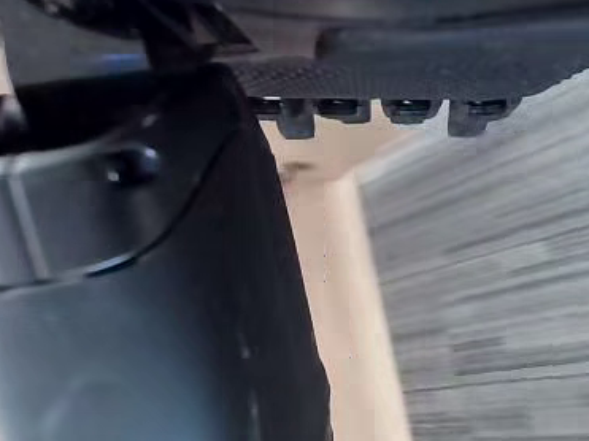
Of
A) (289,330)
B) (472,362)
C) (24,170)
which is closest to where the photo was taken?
(24,170)

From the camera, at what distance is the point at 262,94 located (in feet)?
0.284

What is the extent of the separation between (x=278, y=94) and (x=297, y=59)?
0.019 m

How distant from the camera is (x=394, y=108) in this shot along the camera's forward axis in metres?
0.110

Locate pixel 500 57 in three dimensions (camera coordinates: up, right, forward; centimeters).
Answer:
(2.3, 2.9, 6.5)

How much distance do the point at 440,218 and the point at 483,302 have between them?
0.478 ft

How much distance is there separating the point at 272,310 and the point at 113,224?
26 millimetres

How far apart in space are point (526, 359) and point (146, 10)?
0.723 m

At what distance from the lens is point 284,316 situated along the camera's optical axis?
0.229 ft

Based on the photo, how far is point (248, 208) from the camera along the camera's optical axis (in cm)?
6.1

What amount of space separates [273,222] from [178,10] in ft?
0.097

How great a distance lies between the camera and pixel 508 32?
57mm

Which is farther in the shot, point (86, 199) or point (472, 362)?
point (472, 362)

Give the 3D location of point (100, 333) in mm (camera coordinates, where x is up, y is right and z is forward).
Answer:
(-11, -19, 50)

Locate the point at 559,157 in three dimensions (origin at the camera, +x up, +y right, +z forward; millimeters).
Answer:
(84, 357, 621)

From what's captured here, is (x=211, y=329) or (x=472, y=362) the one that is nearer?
(x=211, y=329)

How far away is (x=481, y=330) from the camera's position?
702 millimetres

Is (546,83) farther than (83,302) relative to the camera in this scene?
Yes

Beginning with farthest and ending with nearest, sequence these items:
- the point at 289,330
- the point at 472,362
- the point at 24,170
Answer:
1. the point at 472,362
2. the point at 289,330
3. the point at 24,170

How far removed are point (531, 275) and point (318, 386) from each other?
0.653 m

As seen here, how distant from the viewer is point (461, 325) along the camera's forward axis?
727 mm

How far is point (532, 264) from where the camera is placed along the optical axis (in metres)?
0.647

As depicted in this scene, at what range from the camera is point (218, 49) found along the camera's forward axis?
0.062 metres
